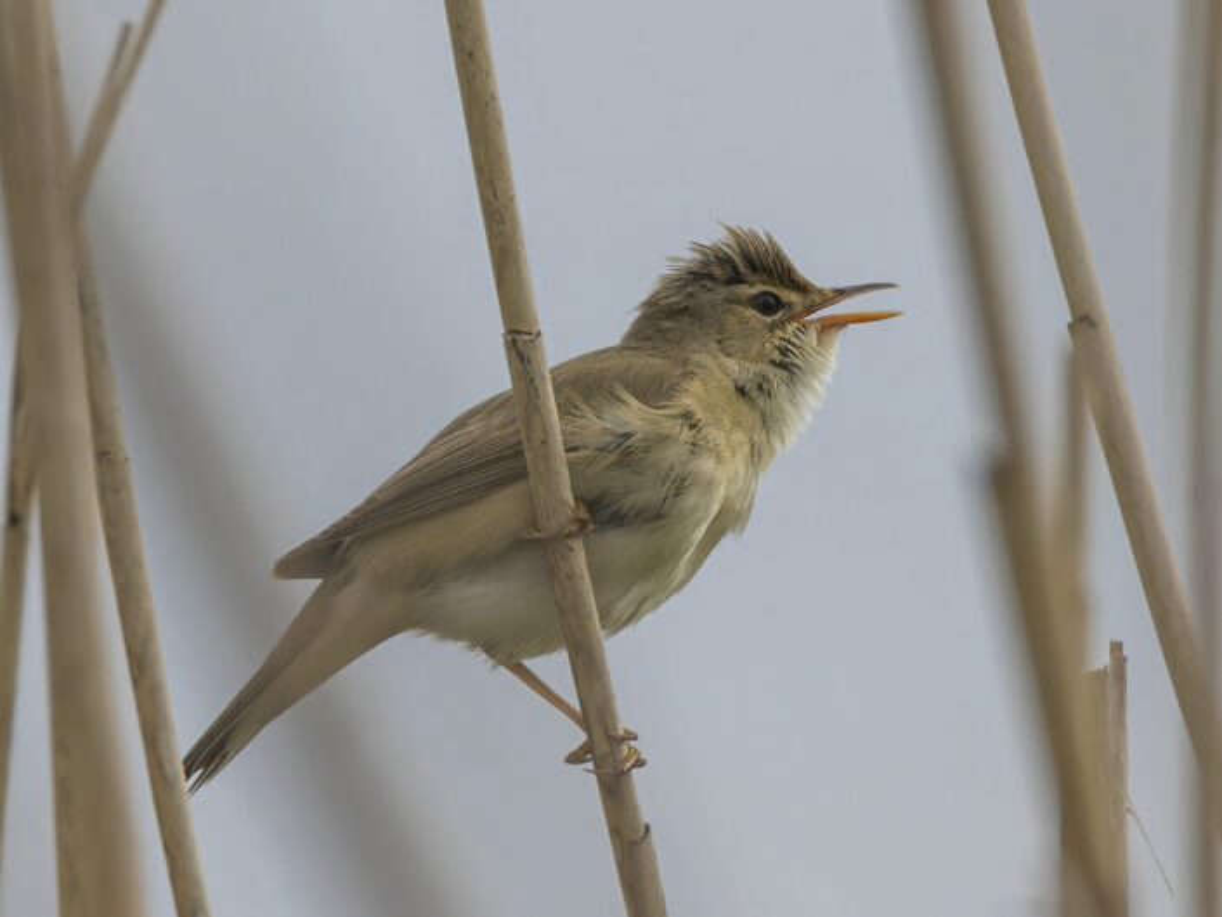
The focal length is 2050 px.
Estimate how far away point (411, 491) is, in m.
0.296
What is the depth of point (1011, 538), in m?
0.162
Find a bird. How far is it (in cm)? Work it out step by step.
Position in the image: (626, 486)
Endpoints: (184, 761), (891, 283)
Apparent size = sqrt((891 - 184)^2 + (761 - 283)^2) = 853 px
True size ≈ 12.4 cm
Depth = focal length * true size / apparent size = 2050 * 12.4 / 853 = 29.8 cm
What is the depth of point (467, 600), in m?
0.297
